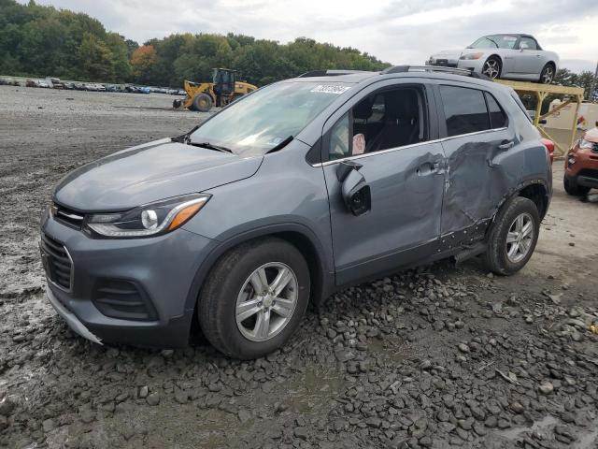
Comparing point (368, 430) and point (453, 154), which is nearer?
point (368, 430)

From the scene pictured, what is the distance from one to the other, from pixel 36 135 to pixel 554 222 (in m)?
12.3

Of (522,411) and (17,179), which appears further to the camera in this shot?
(17,179)

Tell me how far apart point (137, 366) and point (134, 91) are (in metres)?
76.9

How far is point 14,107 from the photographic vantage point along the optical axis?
73.3 feet

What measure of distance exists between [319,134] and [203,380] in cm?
170

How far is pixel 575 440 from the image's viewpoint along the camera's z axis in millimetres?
2551

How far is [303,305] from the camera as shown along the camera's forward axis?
3191mm

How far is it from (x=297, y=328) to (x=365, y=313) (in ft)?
2.02

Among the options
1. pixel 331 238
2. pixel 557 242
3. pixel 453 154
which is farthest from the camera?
pixel 557 242

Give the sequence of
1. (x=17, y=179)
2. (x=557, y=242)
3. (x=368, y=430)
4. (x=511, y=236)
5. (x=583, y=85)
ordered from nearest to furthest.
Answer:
(x=368, y=430) → (x=511, y=236) → (x=557, y=242) → (x=17, y=179) → (x=583, y=85)

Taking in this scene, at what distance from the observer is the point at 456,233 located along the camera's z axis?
4.07 m

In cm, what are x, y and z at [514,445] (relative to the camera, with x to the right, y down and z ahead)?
(110, 113, 249)

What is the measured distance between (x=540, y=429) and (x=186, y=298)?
80.1 inches

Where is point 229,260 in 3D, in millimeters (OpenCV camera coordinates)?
(-395, 204, 2771)

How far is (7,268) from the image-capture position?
4355 millimetres

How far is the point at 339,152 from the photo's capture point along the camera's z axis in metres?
3.30

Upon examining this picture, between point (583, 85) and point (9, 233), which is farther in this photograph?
point (583, 85)

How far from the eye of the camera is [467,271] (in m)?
4.77

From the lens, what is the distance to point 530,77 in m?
13.0

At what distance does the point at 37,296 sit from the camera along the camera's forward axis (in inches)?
151

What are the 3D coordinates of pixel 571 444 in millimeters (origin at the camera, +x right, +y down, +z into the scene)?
(1404, 1134, 2518)

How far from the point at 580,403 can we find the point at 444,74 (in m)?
2.66
